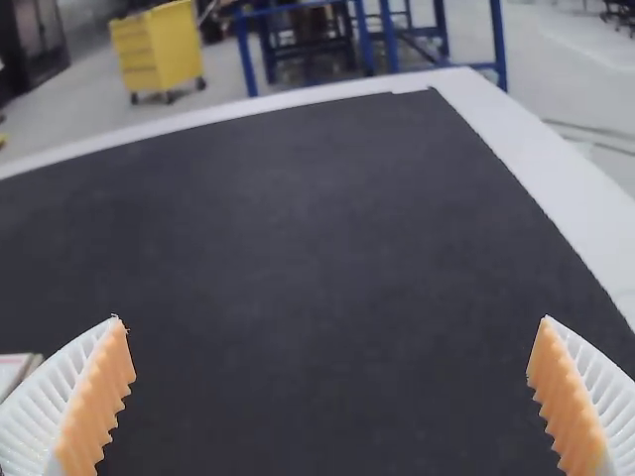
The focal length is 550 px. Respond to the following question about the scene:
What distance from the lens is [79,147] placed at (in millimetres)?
1029

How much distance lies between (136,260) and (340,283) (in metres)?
0.236

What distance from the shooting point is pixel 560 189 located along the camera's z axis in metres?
0.561

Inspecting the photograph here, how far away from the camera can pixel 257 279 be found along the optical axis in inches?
19.37

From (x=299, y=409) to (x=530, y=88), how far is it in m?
3.049

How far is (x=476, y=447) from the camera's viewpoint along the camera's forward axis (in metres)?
0.295

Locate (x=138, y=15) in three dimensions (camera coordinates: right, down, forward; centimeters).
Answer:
(-138.3, -174.6, 348.3)

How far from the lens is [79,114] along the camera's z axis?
165.56 inches

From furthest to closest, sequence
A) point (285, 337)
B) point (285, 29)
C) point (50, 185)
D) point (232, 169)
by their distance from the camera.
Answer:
point (285, 29), point (50, 185), point (232, 169), point (285, 337)

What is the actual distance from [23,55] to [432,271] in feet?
22.402

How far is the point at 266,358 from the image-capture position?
1.302ft

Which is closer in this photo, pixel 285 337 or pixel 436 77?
pixel 285 337

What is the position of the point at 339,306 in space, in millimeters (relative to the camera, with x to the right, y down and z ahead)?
(12, 45, 438)

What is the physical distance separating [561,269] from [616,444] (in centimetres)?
37.6

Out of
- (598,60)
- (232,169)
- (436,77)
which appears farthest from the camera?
(598,60)

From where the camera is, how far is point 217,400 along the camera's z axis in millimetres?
365

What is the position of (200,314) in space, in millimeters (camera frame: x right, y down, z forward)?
(-106, 55, 457)

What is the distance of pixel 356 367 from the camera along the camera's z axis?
14.77 inches

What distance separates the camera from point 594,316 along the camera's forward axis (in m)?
0.370

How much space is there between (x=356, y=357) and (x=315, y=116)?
0.587m

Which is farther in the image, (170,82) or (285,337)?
(170,82)

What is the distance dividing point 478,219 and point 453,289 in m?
0.116

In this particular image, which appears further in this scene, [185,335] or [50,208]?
[50,208]
